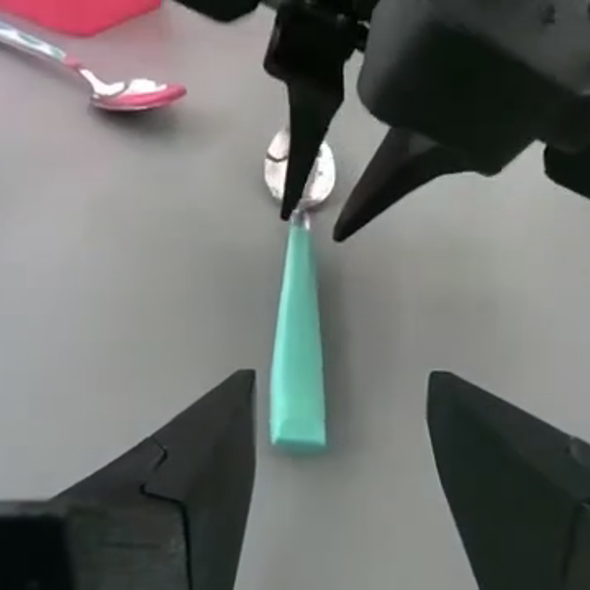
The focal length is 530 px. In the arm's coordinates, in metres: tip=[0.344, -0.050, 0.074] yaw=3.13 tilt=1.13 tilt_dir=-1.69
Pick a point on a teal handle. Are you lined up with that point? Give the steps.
Teal handle: at (297, 371)
Where the gripper would land if lowered vertically: (273, 533)
Error right in the picture ≈ 0.003 m
Error up in the picture ≈ 0.050 m
Picture right, in the arm's axes = (cos(yaw), sin(yaw)) = (cos(3.13), sin(3.13)) = (-1.000, 0.012)
Picture up, in the arm's axes = (-sin(yaw), cos(yaw)) = (-0.012, -1.000)
Move = error right × picture right + error up × picture up = 0.003 × (-1.000, 0.012) + 0.050 × (-0.012, -1.000) = (-0.004, -0.050) m
Target = tip + move = (0.344, -0.050) + (-0.004, -0.050) = (0.340, -0.100) m
Length of the move = √((-0.004)² + (-0.050)²) = 0.050 m
Lined up (within 0.02 m)? 0.050 ≥ 0.02, so no
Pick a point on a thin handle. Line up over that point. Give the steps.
Thin handle: at (27, 46)
Where the gripper would land if lowered vertically: (273, 533)
Error right in the picture ≈ -0.160 m
Error up in the picture ≈ 0.263 m
Picture right, in the arm's axes = (cos(yaw), sin(yaw)) = (cos(3.13), sin(3.13)) = (-1.000, 0.012)
Picture up, in the arm's axes = (-sin(yaw), cos(yaw)) = (-0.012, -1.000)
Move = error right × picture right + error up × picture up = -0.160 × (-1.000, 0.012) + 0.263 × (-0.012, -1.000) = (0.157, -0.265) m
Target = tip + move = (0.344, -0.050) + (0.157, -0.265) = (0.501, -0.315) m
Length of the move = √(0.157² + (-0.265)²) = 0.308 m
Already lined up (within 0.02 m)? 0.308 ≥ 0.02, so no
